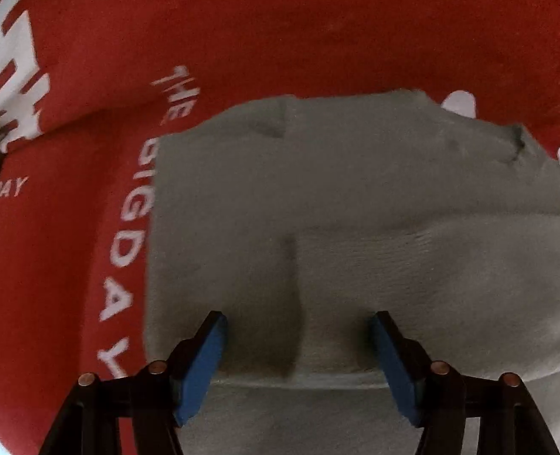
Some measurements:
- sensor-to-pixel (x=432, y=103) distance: 17.8 centimeters
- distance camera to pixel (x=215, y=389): 10.8 centimeters
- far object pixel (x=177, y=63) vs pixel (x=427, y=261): pixel (x=177, y=63)
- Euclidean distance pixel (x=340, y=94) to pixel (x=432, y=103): 8.0 centimeters
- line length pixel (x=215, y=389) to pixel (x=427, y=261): 12.3 centimeters
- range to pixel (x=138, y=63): 16.6 centimeters
